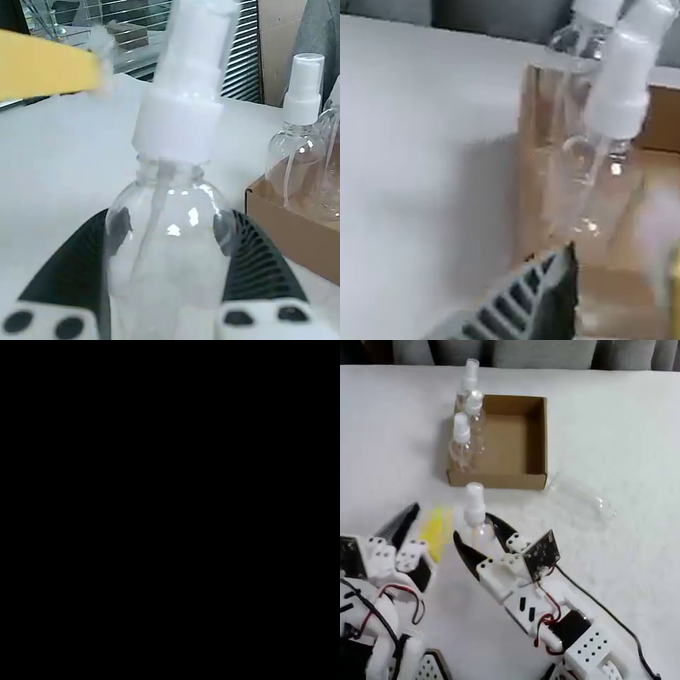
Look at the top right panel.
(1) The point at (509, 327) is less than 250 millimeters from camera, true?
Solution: Yes.
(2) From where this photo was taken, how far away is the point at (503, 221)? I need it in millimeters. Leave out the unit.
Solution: 378
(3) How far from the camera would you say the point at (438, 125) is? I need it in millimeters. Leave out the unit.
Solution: 435
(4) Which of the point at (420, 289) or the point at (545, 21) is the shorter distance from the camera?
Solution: point at (420, 289)
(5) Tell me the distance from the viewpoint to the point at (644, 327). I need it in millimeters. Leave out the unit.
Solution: 332
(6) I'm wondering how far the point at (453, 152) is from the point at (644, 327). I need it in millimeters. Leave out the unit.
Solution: 156
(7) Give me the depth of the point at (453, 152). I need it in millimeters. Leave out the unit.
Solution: 416
